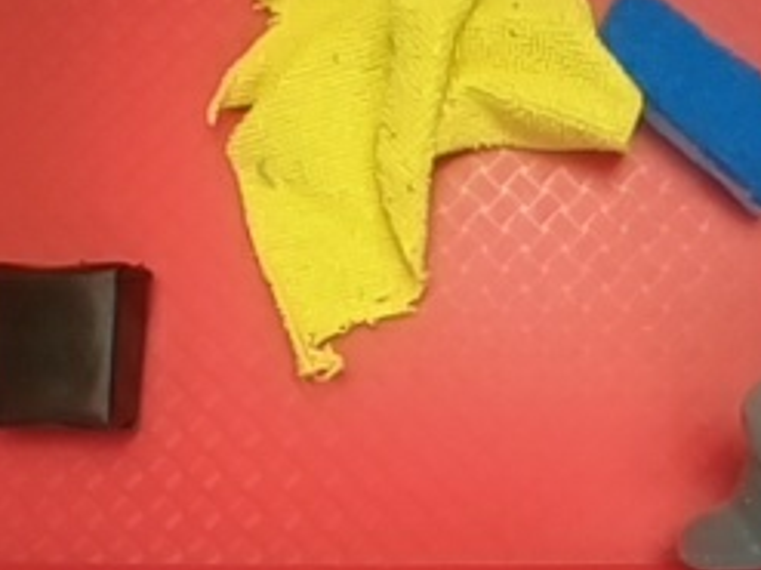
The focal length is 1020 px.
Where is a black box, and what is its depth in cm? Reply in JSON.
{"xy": [60, 349], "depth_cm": 26.7}
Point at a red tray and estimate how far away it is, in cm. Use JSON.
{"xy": [497, 549], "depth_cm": 28.6}
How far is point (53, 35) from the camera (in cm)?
29.7
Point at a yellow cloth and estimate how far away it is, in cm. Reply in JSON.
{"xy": [392, 84], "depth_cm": 27.7}
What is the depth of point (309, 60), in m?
0.285
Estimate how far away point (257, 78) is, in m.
0.288
